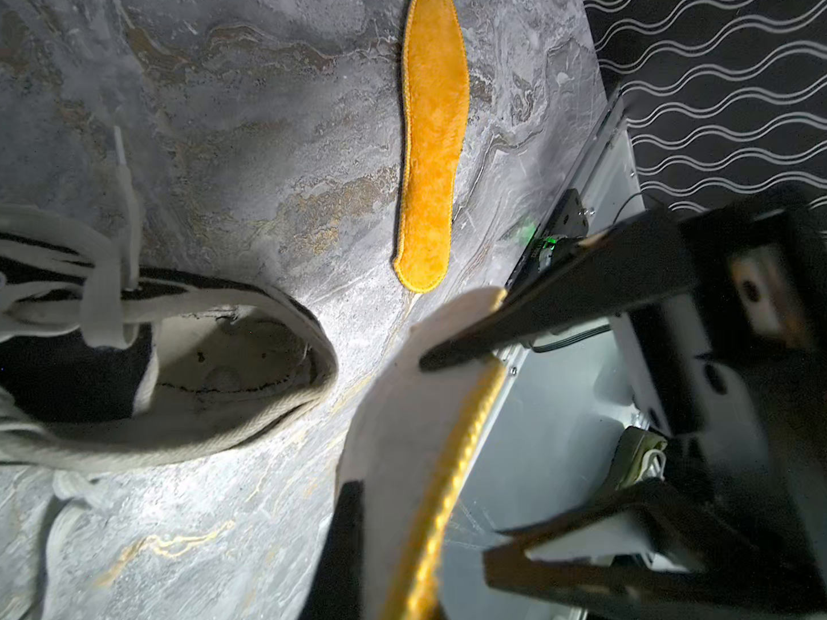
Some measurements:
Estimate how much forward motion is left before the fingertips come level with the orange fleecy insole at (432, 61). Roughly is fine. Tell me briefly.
About 291 millimeters, forward only.

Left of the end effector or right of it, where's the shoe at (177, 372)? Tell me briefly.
My answer: left.

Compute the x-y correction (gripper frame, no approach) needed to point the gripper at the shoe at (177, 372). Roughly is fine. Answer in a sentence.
You'd move 104 millimeters to the left and 39 millimeters down.

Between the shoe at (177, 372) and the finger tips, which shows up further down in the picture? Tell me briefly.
The finger tips are further down in the picture.

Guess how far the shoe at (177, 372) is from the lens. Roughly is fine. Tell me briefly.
Looks like 201 millimeters.

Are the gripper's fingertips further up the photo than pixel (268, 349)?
No.

